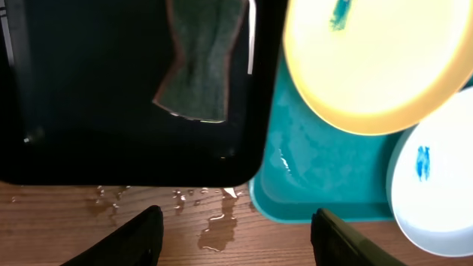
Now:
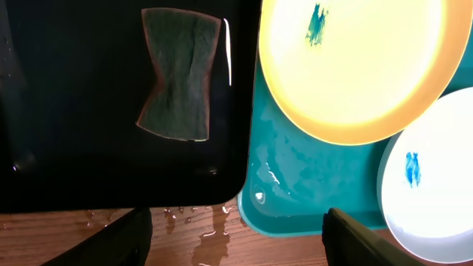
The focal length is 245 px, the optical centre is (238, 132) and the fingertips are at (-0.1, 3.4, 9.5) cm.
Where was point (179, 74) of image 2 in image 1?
[201, 51]
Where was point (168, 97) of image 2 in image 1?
[189, 74]
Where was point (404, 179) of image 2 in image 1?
[414, 172]
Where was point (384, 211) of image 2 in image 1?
[392, 204]
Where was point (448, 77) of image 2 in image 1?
[467, 73]
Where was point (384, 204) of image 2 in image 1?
[393, 197]
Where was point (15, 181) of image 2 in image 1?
[25, 153]
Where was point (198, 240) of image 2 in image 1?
[206, 223]
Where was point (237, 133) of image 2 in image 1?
[254, 117]
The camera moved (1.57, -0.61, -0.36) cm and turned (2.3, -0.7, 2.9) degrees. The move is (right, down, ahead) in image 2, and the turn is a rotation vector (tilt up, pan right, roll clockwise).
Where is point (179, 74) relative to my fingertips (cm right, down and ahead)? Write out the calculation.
In image 1: (201, 51)
Lens distortion: small
Without the rotation = (201, 51) rotated by (-2.3, 0.7, -2.9) degrees = (201, 64)
Disparity in x = 201 − 179 = 22 px
Pixels from centre = 201 − 238 = -37 px
Depth = (focal length × move right − pixels from centre × move ahead) / disparity = (245 × 1.57 − (-37) × (-0.36)) / 22 = (384.65 − 13.32) / 22 = 371.33 / 22 = 16.9 cm
Right of the camera = (x − centre x) × depth / focal length = (179 − 238) × 16.9 / 245 = -4.1 cm
Down from the camera = (y − centre y) × depth / focal length = (74 − 132) × 16.9 / 245 = -4.0 cm
From the fingertips = (right, down, depth) − fingertips = (-4.1, -4.0, 16.9) − (-0.1, 3.4, 9.5) = (-4.0, -7.4, 7.4) cm
Would the fingertips close on that exact spot? no
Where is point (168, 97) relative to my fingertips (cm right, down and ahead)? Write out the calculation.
In image 1: (189, 74)
Lens distortion: small
Without the rotation = (189, 74) rotated by (-2.3, 0.7, -2.9) degrees = (190, 87)
Disparity in x = 190 − 168 = 22 px
Pixels from centre = 190 − 238 = -48 px
Depth = (focal length × move right − pixels from centre × move ahead) / disparity = (245 × 1.57 − (-48) × (-0.36)) / 22 = (384.65 − 17.28) / 22 = 367.37 / 22 = 16.7 cm
Right of the camera = (x − centre x) × depth / focal length = (168 − 238) × 16.7 / 245 = -4.8 cm
Down from the camera = (y − centre y) × depth / focal length = (97 − 132) × 16.7 / 245 = -2.4 cm
From the fingertips = (right, down, depth) − fingertips = (-4.8, -2.4, 16.7) − (-0.1, 3.4, 9.5) = (-4.7, -5.8, 7.2) cm
Would the fingertips close on that exact spot? no
